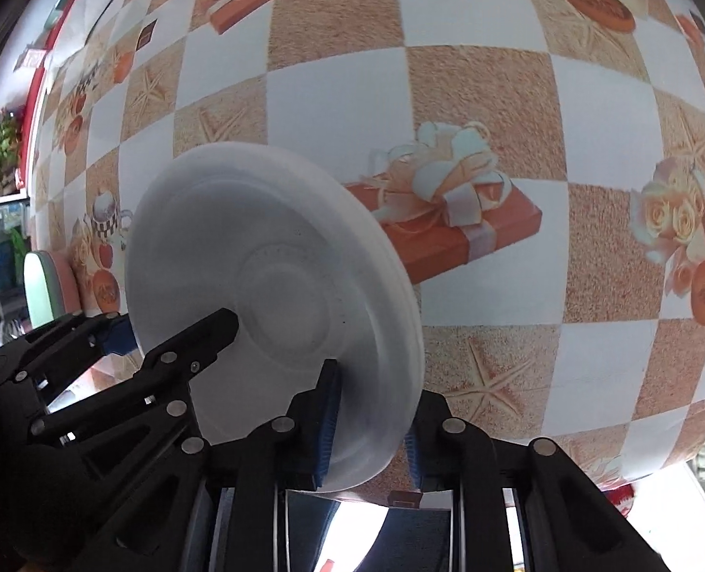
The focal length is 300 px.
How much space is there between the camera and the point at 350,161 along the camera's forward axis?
10.6 centimetres

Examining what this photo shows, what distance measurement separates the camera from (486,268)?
102 millimetres

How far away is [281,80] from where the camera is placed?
10.4cm

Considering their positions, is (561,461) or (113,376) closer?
(561,461)

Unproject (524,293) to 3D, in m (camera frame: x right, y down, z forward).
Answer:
(0.065, 0.002, 0.101)

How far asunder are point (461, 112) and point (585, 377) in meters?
0.122

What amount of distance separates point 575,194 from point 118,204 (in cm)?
24.3

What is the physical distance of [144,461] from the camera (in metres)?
0.050

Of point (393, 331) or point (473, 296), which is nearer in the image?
point (393, 331)

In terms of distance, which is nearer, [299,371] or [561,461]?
[561,461]

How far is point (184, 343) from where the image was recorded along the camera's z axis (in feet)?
0.345

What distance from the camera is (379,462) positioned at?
0.298 ft

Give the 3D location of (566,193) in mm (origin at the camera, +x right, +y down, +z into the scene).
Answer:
(80, -35, 88)

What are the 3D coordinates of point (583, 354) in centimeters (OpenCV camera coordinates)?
(9.8, 2.9, 9.8)

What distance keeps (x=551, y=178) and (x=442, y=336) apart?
0.075 meters

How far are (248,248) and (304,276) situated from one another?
25 millimetres

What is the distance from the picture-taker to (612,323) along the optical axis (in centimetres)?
9.2

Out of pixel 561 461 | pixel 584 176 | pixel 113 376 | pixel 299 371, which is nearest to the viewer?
pixel 561 461

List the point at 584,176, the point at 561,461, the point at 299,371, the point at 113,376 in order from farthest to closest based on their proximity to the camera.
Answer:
the point at 113,376 → the point at 299,371 → the point at 584,176 → the point at 561,461

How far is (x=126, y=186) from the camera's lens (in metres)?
0.141

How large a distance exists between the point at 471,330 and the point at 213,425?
0.119m

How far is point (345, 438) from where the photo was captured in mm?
104

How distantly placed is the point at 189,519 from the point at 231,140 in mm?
136
